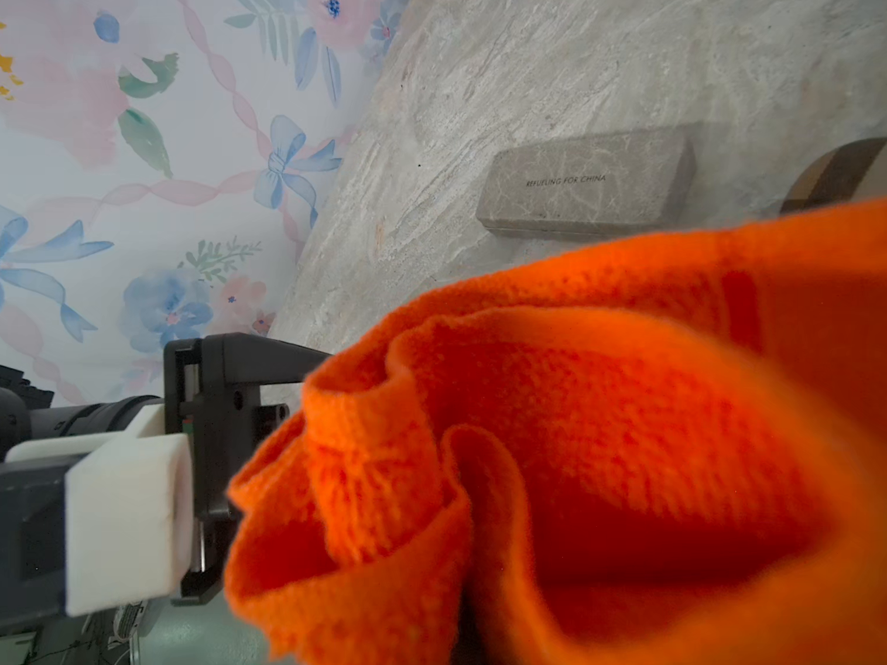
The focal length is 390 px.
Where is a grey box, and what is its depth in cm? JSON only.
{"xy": [592, 186], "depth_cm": 29.5}
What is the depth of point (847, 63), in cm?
23.6
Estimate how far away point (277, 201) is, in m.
0.697
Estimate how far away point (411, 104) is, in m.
0.563
